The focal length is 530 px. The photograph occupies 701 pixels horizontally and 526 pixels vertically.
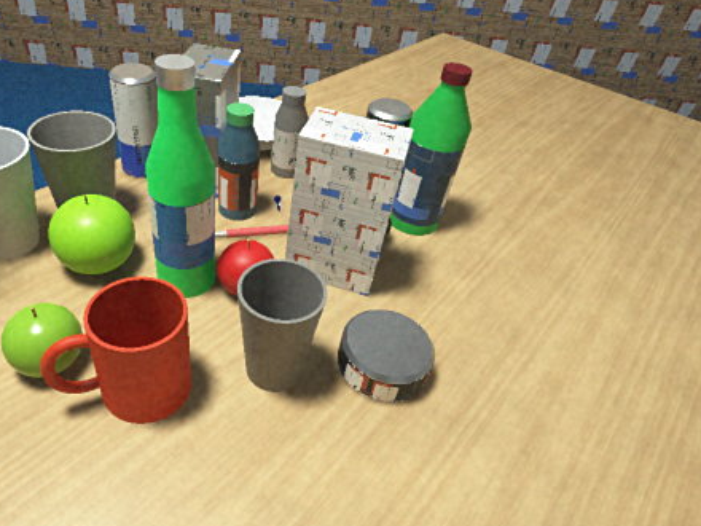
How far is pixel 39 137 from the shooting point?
0.53 metres

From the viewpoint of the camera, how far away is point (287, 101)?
647 millimetres

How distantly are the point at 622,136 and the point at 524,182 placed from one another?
11.76 inches

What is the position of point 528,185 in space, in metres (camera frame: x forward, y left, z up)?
(0.797, -0.256, 0.113)

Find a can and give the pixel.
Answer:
(134,113)

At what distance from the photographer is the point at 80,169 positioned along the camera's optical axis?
51.0 cm

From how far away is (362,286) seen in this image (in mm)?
559

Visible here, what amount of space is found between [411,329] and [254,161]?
0.838 ft

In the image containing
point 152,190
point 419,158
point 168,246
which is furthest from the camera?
point 419,158

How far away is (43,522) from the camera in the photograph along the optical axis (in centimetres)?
34.7

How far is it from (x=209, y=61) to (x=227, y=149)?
0.362ft

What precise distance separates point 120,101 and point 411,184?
13.88 inches

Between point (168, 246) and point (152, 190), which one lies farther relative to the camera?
point (168, 246)

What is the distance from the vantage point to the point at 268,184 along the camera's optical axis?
695 mm

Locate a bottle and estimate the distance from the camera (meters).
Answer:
(434, 153), 0.587 meters

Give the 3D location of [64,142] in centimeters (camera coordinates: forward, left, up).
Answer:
(55.7, 32.0, 13.5)

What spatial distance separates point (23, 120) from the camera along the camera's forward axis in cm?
236.9

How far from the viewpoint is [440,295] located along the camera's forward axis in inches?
23.18

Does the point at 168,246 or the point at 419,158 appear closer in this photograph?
the point at 168,246
